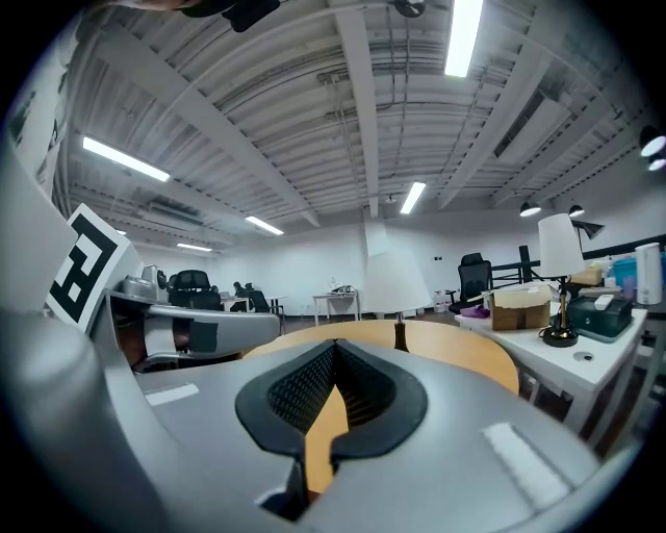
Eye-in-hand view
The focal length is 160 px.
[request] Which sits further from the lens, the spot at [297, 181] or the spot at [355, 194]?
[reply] It's the spot at [355, 194].
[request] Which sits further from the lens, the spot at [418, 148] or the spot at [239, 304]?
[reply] It's the spot at [239, 304].
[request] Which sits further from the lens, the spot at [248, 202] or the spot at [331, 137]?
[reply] It's the spot at [248, 202].
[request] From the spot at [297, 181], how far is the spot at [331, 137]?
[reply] Around 119 cm, point to point.
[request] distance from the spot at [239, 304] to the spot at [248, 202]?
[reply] That's roughly 278 cm.
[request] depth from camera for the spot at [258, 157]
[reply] Estimated at 188 cm.
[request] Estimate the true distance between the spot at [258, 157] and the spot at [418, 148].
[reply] Close to 247 cm.
